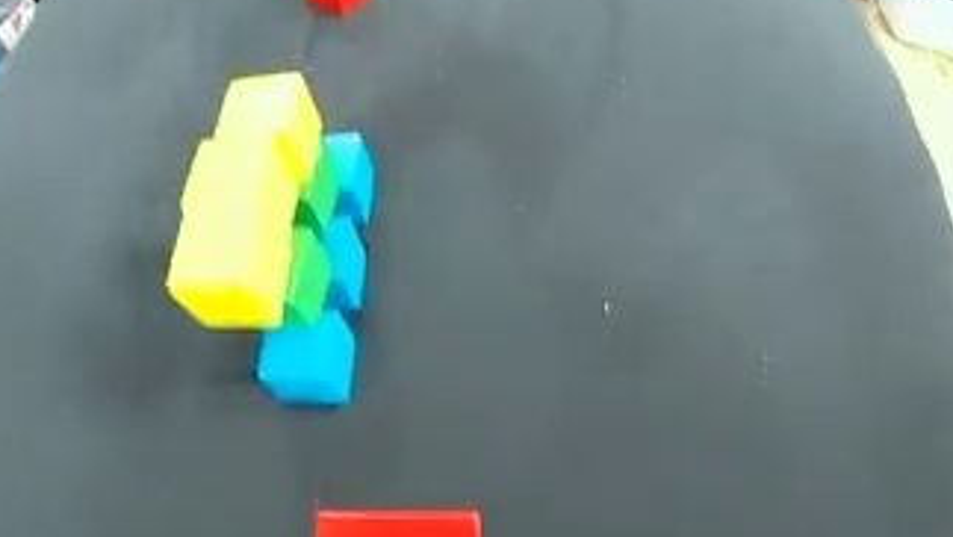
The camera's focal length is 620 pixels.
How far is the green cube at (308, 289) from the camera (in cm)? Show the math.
Real size ≈ 3.4 cm
Endpoints: (305, 322), (314, 233)
Apparent size = √((314 - 305)² + (322 - 233)²) = 89 px
Distance from the camera = focal length × real size / apparent size = 620 × 3.4 / 89 = 23.7 cm
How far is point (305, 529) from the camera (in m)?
0.250
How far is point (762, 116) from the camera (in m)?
0.283
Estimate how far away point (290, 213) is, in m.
0.225
